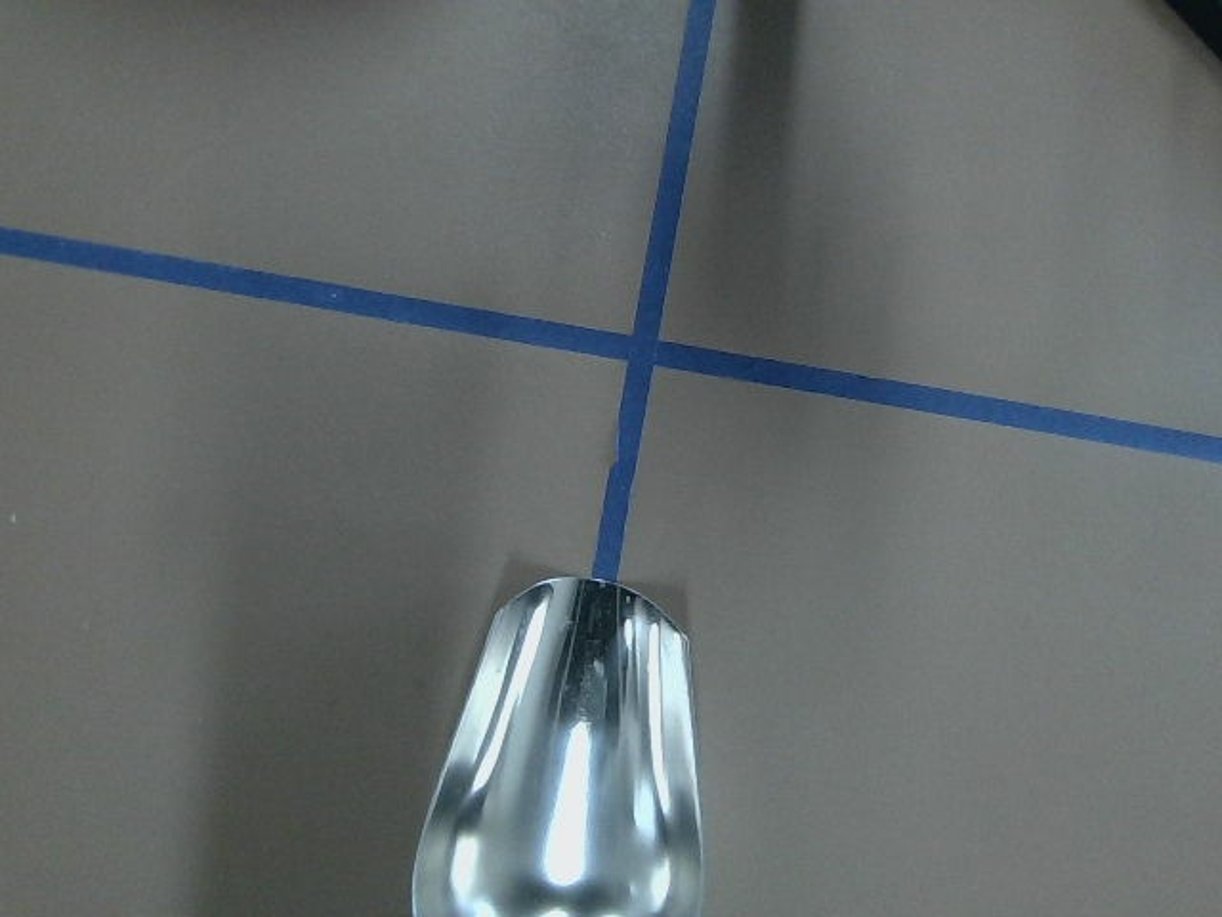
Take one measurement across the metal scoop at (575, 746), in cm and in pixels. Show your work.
True size ≈ 8.7 cm
Endpoints: (451, 746), (694, 746)
Size in pixels = 694 - 451 = 243 px
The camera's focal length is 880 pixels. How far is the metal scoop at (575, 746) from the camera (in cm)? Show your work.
Depth = focal length · true size / size in pixels = 880 · 8.7 / 243 = 31.5 cm
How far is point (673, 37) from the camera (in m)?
0.34
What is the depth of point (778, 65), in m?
0.34
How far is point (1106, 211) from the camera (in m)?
0.35
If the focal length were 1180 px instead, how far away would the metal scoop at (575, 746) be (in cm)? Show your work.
Depth = focal length · true size / size in pixels = 1180 · 8.7 / 243 = 42.2 cm
